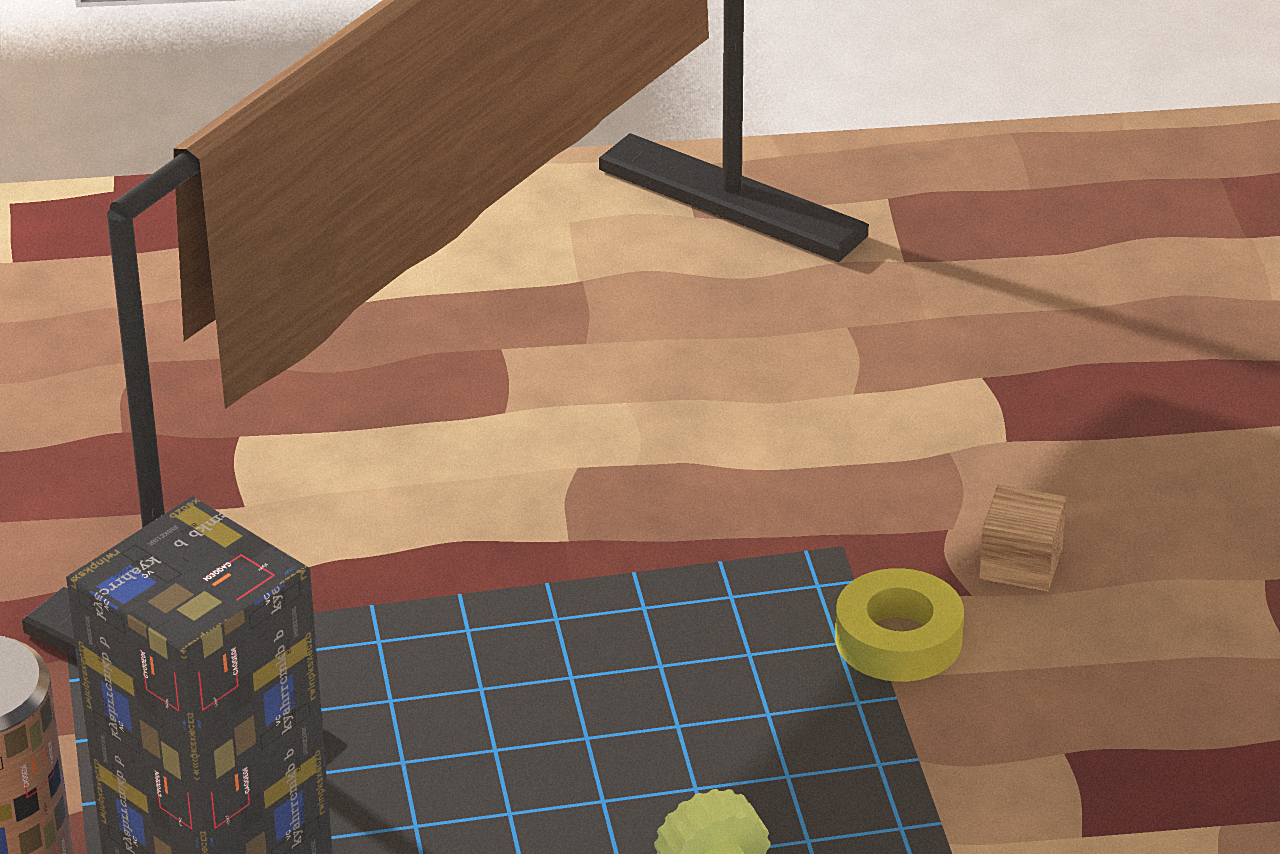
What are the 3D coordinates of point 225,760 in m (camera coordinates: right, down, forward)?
(-0.169, 0.136, 1.555)

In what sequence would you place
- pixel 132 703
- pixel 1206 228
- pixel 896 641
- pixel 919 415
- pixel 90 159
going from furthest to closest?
pixel 90 159 > pixel 1206 228 > pixel 919 415 > pixel 896 641 > pixel 132 703

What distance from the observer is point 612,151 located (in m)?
2.14

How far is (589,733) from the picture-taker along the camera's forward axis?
177.5 cm

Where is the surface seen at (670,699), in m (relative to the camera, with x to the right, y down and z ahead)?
(0.014, 0.129, 1.794)

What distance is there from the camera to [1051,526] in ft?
6.03

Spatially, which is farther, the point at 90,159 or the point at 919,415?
the point at 90,159

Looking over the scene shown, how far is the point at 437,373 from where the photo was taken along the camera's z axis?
1996mm

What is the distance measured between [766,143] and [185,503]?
2.207 ft

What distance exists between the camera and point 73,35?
362.1cm

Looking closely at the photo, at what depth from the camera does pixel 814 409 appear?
197.0cm

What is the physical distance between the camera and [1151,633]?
1829 millimetres

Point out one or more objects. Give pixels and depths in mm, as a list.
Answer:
- block (1022, 537): 1837 mm

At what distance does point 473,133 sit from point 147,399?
0.24 m

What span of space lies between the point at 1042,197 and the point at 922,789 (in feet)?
1.60

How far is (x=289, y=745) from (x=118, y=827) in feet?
0.29

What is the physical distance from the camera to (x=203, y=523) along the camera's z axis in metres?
1.57

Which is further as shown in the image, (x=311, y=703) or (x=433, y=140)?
(x=433, y=140)
